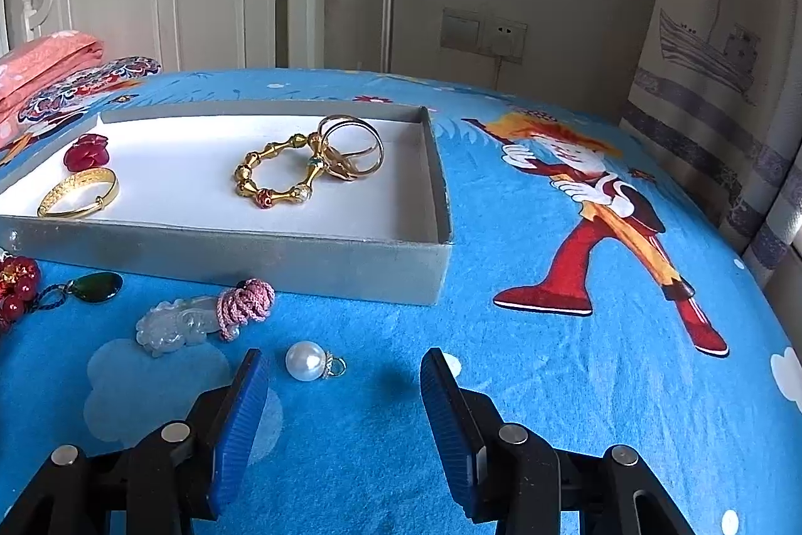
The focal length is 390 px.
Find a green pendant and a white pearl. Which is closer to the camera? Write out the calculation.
Green pendant: at (98, 287), depth: about 15.4 cm
White pearl: at (304, 361), depth: about 12.5 cm
Compare the depths: 12.5 < 15.4
Closer: white pearl
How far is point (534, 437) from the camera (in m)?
0.071
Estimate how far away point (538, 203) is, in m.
0.228
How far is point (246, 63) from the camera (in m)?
0.850
